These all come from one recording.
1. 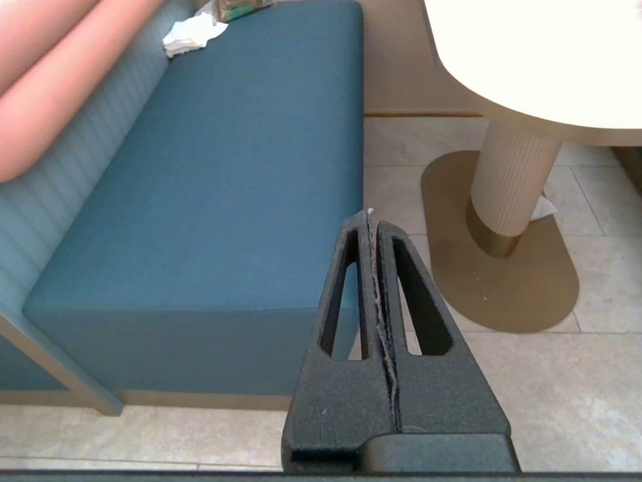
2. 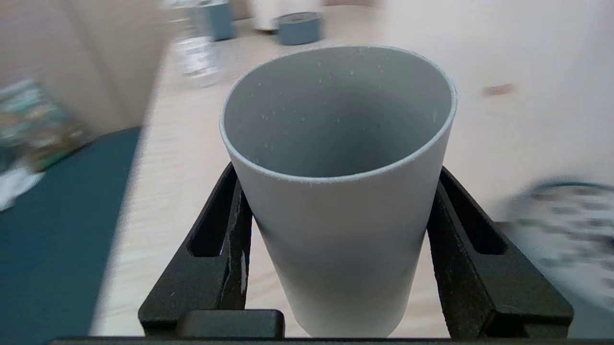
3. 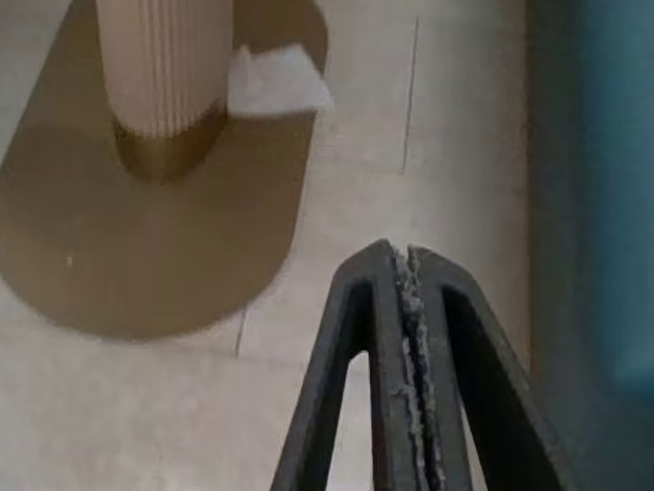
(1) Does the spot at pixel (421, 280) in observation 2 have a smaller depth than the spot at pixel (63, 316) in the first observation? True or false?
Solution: True.
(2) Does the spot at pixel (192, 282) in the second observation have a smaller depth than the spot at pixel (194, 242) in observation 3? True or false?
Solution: True.
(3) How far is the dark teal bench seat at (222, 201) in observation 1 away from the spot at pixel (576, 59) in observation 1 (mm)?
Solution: 541 millimetres.
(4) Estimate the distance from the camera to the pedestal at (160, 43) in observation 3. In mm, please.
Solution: 1061 millimetres.
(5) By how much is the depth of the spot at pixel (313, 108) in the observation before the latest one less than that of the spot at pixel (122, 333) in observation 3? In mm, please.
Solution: 953 millimetres.
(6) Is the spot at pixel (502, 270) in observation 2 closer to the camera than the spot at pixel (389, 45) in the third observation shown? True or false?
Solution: True.
